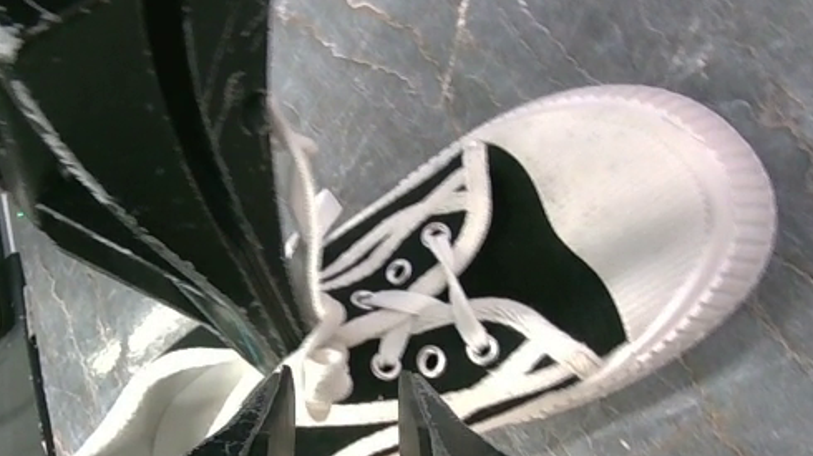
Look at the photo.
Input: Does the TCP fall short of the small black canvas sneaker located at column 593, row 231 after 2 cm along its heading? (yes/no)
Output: Yes
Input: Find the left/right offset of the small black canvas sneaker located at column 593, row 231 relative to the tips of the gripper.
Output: 6.6 cm to the right to line up with the small black canvas sneaker located at column 593, row 231.
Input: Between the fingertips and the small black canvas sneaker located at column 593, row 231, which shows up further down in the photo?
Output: The fingertips are further down in the photo.
